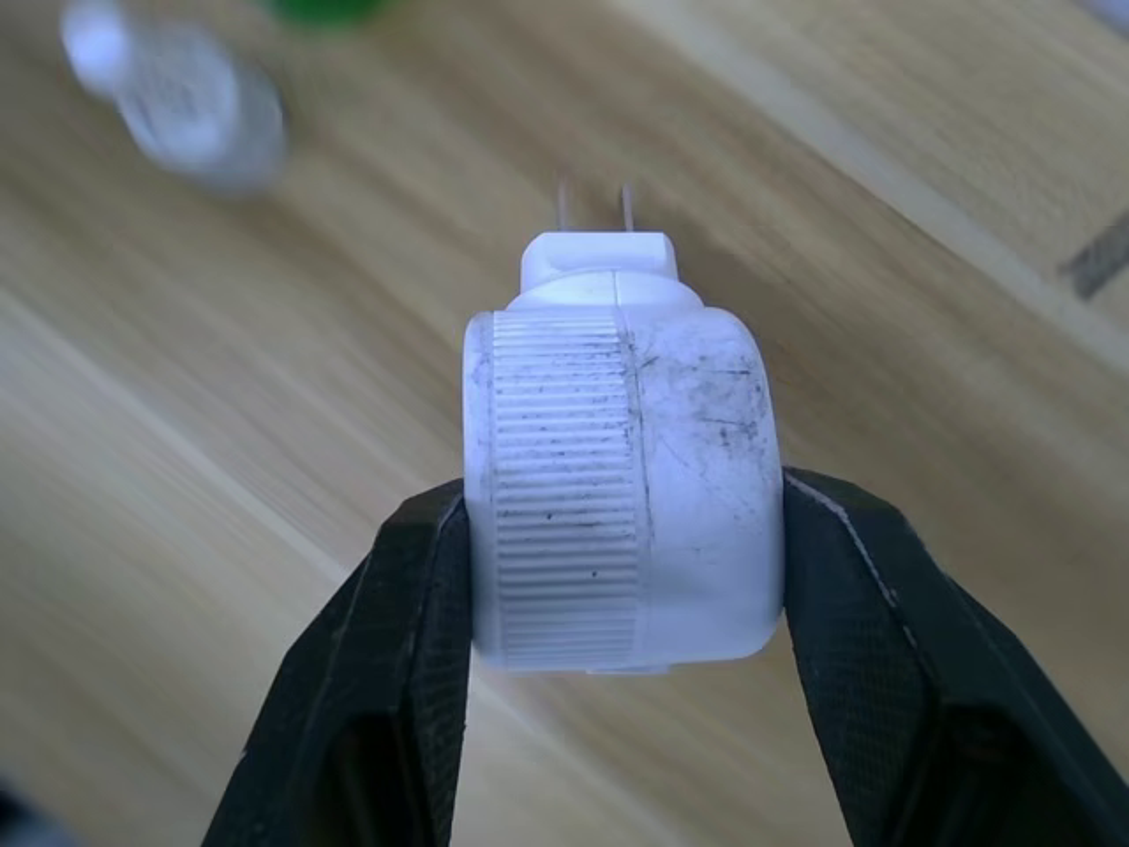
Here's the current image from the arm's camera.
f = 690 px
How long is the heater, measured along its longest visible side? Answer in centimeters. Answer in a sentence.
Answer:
The object referred to as the heater is roughly 6.7cm long.
